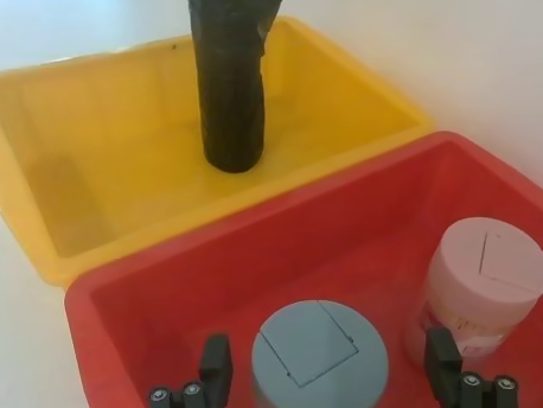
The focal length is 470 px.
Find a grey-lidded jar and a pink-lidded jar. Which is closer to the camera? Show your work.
Grey-lidded jar: at (318, 364), depth ≈ 16.2 cm
Pink-lidded jar: at (486, 281), depth ≈ 19.5 cm
Depths: 16.2 < 19.5
Closer to the camera: grey-lidded jar
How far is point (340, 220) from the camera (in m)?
0.27
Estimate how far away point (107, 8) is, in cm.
50.0
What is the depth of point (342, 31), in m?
0.44
